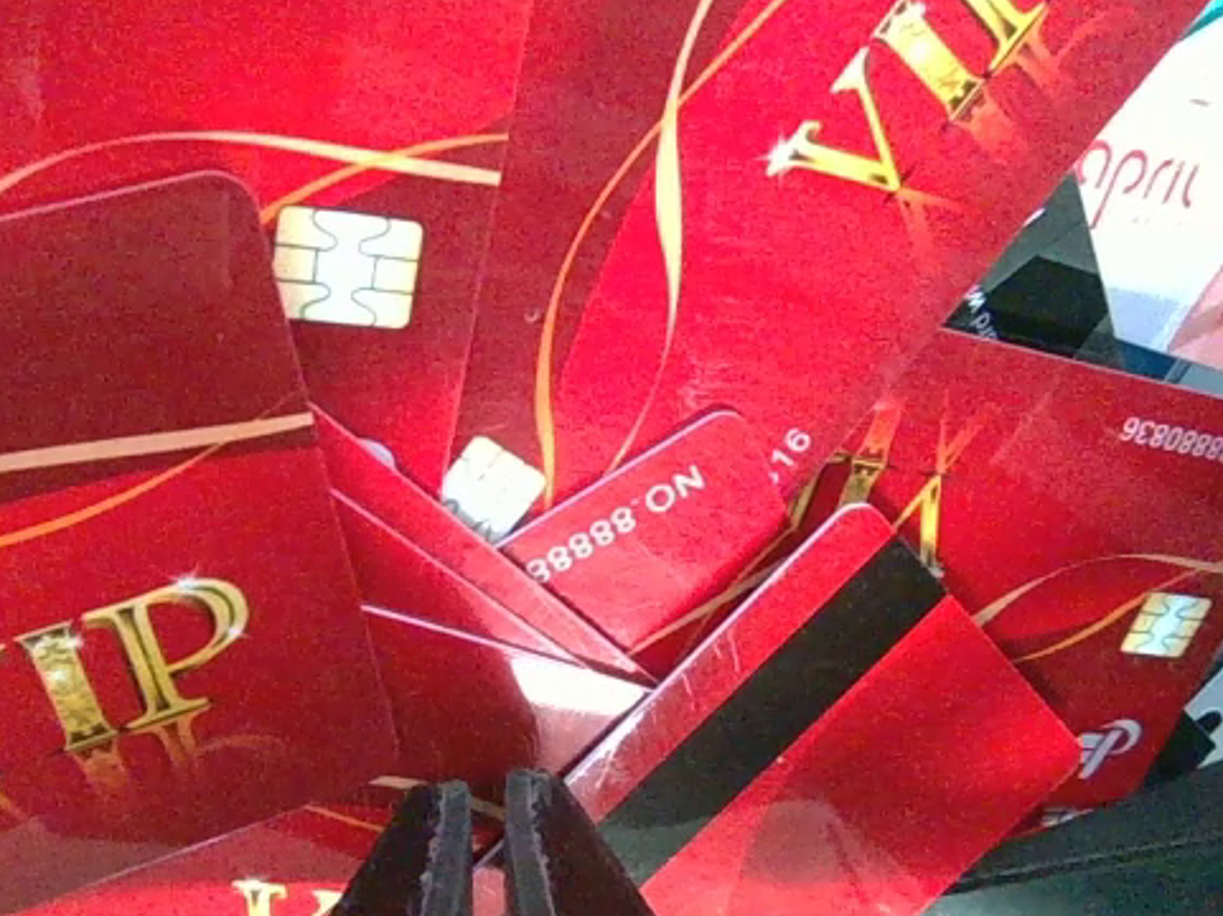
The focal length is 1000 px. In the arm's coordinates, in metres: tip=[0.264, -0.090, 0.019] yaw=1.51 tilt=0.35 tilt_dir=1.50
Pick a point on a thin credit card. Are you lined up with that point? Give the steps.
Thin credit card: at (962, 13)
Going straight down, the gripper lands at: (487, 833)
Error right in the picture ≈ 0.043 m
Error up in the picture ≈ 0.071 m
Picture right, in the arm's axes = (cos(yaw), sin(yaw)) = (cos(1.51), sin(1.51)) = (0.061, 0.998)
Picture up, in the arm's axes = (-sin(yaw), cos(yaw)) = (-0.998, 0.061)
Move = error right * picture right + error up * picture up = 0.043 * (0.061, 0.998) + 0.071 * (-0.998, 0.061) = (-0.068, 0.047) m
Goal = tip + move = (0.264, -0.090) + (-0.068, 0.047) = (0.196, -0.043) m
Length of the move = sqrt((-0.068)^2 + 0.047^2) = 0.083 m
Lined up (within 0.02 m)? 0.083 >= 0.02, so no
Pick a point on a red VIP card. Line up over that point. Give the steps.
Red VIP card: at (1, 645)
Going straight down, the gripper lands at: (487, 833)
Error right in the picture ≈ -0.037 m
Error up in the picture ≈ 0.030 m
Picture right, in the arm's axes = (cos(yaw), sin(yaw)) = (cos(1.51), sin(1.51)) = (0.061, 0.998)
Picture up, in the arm's axes = (-sin(yaw), cos(yaw)) = (-0.998, 0.061)
Move = error right * picture right + error up * picture up = -0.037 * (0.061, 0.998) + 0.030 * (-0.998, 0.061) = (-0.032, -0.035) m
Goal = tip + move = (0.264, -0.090) + (-0.032, -0.035) = (0.232, -0.125) m
Length of the move = sqrt((-0.032)^2 + (-0.035)^2) = 0.047 m
Lined up before the move (within 0.02 m)? 0.047 >= 0.02, so no
